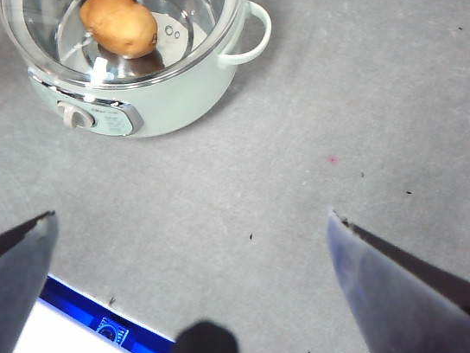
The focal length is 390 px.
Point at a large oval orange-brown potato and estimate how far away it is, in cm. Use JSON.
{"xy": [121, 24], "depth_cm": 40.3}
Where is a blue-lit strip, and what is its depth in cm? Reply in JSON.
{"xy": [60, 295], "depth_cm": 41.9}
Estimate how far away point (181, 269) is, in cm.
42.3
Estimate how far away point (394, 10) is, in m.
0.53
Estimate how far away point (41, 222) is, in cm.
11.2
